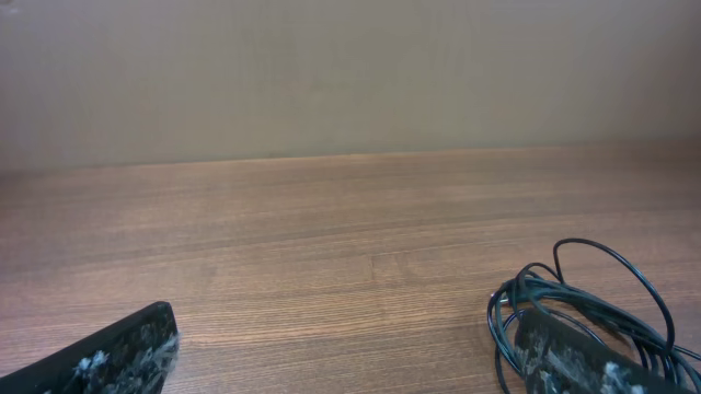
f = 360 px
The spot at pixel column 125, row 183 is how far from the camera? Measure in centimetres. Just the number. 53.4
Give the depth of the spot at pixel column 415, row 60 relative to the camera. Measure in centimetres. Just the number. 57.2
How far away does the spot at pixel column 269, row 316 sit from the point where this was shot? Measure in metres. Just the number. 0.315
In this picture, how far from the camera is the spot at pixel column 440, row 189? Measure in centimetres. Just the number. 51.8
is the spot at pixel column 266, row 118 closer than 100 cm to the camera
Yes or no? Yes
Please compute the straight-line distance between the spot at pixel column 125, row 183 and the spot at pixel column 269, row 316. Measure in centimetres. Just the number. 37.0
